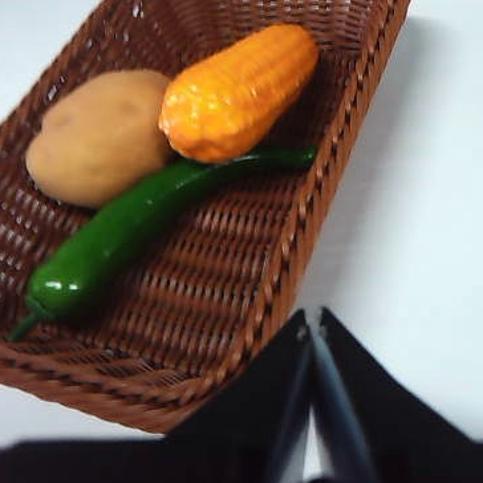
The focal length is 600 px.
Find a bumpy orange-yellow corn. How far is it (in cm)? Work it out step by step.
Pixel: (239, 92)
Opposite edges: (220, 51), (265, 135)
Apparent size = √((265 − 220)² + (135 − 51)²) = 95 px
Physical size ≈ 4.8 cm
Distance from the camera = focal length × physical size ÷ apparent size = 600 × 4.8 ÷ 95 = 30.3 cm
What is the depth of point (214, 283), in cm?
29.9
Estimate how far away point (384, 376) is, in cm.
9.9
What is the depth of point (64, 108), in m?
0.312
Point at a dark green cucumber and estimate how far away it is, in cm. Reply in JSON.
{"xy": [132, 226], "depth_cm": 29.2}
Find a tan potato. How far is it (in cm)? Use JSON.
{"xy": [100, 134], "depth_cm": 29.8}
